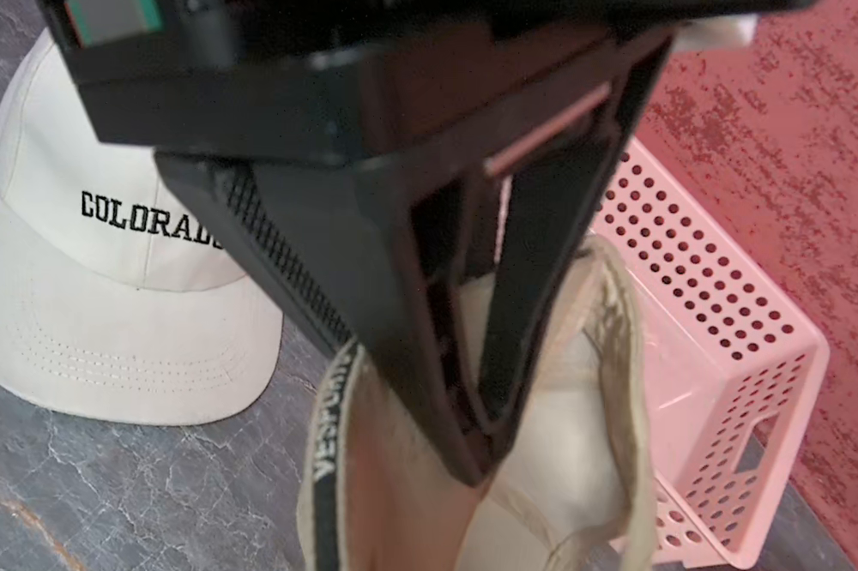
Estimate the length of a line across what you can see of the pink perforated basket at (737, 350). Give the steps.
Actual size ≈ 27.4 cm
Opposite edges: (693, 197), (760, 548)
Apparent size = sqrt((760 - 693)^2 + (548 - 197)^2) = 357 px
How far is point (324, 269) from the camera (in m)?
0.070
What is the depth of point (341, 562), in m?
0.073
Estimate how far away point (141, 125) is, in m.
0.078
